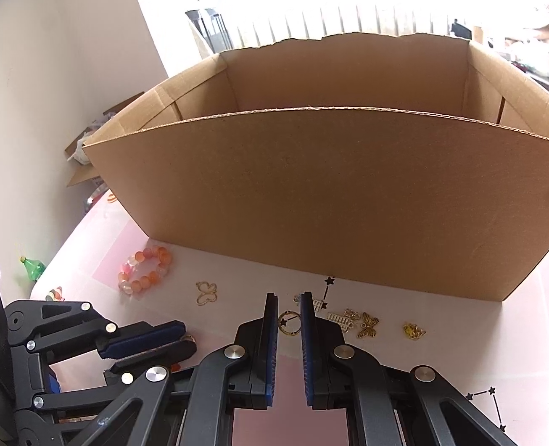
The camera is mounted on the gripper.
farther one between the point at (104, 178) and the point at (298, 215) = The point at (104, 178).
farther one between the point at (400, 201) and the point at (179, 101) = The point at (179, 101).
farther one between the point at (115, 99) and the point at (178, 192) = The point at (115, 99).
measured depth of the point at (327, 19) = 1532 millimeters.
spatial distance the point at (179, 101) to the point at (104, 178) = 120 millimeters.
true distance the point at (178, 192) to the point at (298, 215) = 74 millimeters.
